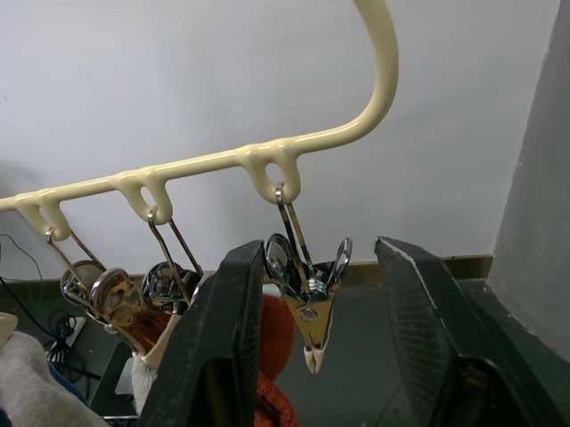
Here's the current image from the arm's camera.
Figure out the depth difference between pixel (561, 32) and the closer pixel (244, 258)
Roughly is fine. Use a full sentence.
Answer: In this image, pixel (561, 32) is behind pixel (244, 258) by roughly 56 centimetres.
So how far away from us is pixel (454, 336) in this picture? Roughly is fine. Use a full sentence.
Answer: Pixel (454, 336) has a depth from the camera of 6 centimetres.
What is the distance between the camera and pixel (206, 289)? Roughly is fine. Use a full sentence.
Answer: In camera coordinates, pixel (206, 289) has a depth of 8 centimetres.
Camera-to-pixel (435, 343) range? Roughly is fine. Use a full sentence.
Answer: From where the picture was taken, pixel (435, 343) is about 7 centimetres away.
